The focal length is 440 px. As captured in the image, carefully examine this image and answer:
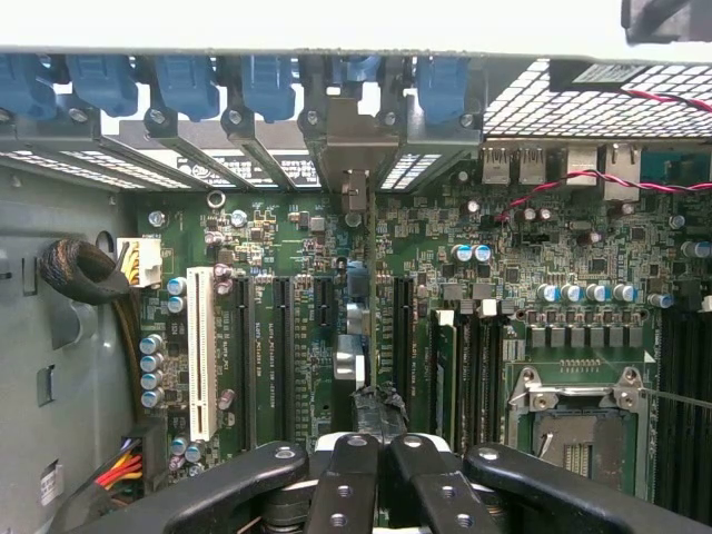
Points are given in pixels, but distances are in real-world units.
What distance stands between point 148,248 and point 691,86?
21.7 centimetres

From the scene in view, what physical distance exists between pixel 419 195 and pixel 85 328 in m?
0.165

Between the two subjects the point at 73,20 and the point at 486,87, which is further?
the point at 486,87

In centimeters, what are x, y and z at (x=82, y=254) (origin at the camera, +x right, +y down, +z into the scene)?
(-10.8, -0.7, 17.3)

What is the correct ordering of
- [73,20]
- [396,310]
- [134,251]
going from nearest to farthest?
[73,20] < [134,251] < [396,310]

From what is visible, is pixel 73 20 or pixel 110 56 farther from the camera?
pixel 110 56

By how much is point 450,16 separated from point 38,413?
189mm

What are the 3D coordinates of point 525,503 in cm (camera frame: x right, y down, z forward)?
(3.6, 4.9, 9.2)

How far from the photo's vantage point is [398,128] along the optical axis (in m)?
0.117

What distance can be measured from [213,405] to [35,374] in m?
0.083

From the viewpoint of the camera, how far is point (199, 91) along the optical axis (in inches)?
4.06

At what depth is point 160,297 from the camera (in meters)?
0.225

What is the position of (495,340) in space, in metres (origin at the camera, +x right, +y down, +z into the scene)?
(0.073, 0.036, 0.227)

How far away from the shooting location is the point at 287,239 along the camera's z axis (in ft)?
0.741

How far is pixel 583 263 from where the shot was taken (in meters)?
0.229

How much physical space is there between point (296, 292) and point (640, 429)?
199mm

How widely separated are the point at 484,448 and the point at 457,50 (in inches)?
3.44

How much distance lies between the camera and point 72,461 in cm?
18.3

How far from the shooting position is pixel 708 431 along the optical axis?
0.234m

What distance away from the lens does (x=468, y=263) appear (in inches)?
8.96

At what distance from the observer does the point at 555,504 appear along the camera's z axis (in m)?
0.085

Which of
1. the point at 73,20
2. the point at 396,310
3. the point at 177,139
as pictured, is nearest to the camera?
the point at 73,20

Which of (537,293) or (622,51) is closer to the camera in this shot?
(622,51)
